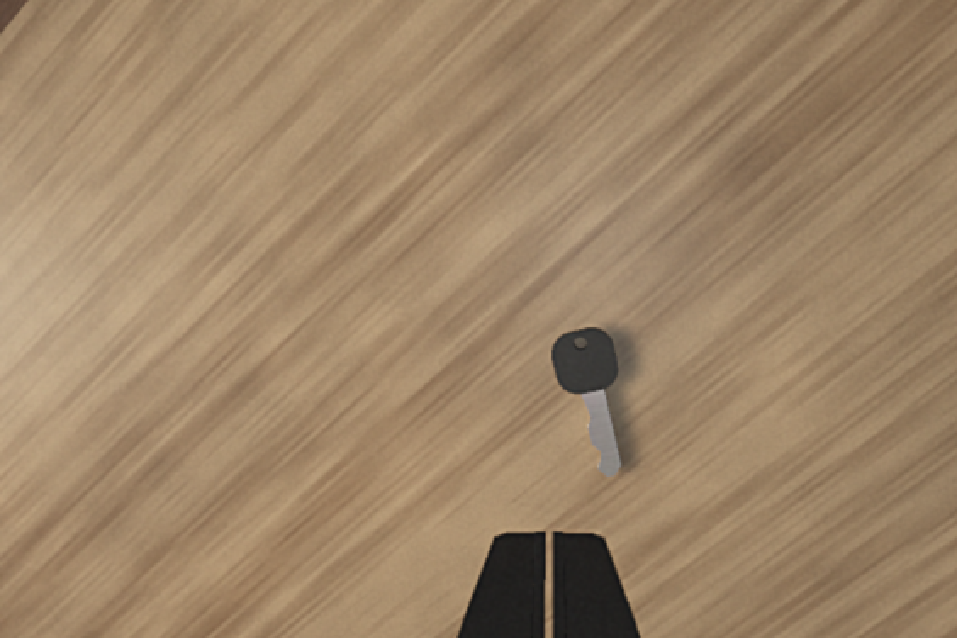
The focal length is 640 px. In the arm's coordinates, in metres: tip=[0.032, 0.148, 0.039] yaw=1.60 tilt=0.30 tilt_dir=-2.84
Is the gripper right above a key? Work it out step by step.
Key: pixel (591, 384)
Where the gripper would land: (574, 393)
Offset right in the picture ≈ 0.005 m
Offset up in the picture ≈ 0.005 m
Picture right, in the arm's axes = (cos(yaw), sin(yaw)) = (cos(1.60), sin(1.60)) = (-0.029, 1.000)
Picture up, in the arm's axes = (-sin(yaw), cos(yaw)) = (-1.000, -0.029)
Move = offset right · picture right + offset up · picture up = 0.005 · (-0.029, 1.000) + 0.005 · (-1.000, -0.029) = (-0.005, 0.005) m
New position = tip + move = (0.032, 0.148) + (-0.005, 0.005) = (0.027, 0.153) m
Distance to move = √((-0.005)² + 0.005²) = 0.007 m
Lined up (within 0.02 m)? 0.007 < 0.02, so yes
